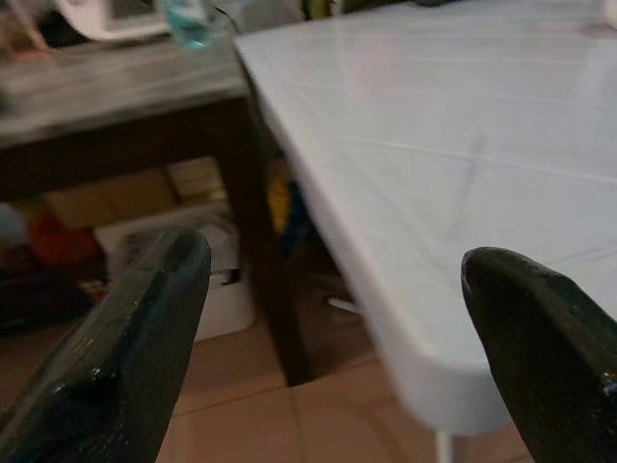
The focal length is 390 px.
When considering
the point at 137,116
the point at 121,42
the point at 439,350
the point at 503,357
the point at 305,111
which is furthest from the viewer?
the point at 121,42

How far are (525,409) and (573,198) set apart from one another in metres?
0.162

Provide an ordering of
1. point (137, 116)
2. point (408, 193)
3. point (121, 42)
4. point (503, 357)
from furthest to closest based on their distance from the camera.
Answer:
point (121, 42)
point (137, 116)
point (408, 193)
point (503, 357)

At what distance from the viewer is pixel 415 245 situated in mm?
181

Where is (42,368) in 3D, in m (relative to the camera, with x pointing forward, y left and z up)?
(0.058, 0.040, -0.020)

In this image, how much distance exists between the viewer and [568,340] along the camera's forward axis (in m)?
0.064

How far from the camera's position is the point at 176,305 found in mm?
76

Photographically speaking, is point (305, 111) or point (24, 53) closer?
point (305, 111)

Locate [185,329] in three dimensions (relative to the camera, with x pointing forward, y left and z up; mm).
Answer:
(83, 27, -21)

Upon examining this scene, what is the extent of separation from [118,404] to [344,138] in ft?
0.836

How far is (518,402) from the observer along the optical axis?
0.257 feet

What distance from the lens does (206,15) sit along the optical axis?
0.671 metres

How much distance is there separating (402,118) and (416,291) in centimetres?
18.9

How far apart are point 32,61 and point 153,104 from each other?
0.531 m

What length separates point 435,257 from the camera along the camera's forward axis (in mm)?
173

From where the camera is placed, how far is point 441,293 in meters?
0.155

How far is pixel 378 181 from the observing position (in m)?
0.233

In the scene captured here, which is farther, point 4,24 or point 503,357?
point 4,24

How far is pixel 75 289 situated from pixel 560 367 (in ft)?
4.138

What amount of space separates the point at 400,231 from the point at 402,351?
0.217 feet

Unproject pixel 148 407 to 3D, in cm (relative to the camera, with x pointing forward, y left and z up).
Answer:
(6.7, 2.8, -3.0)

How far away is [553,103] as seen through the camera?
0.297 metres

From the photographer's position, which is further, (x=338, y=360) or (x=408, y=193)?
(x=338, y=360)
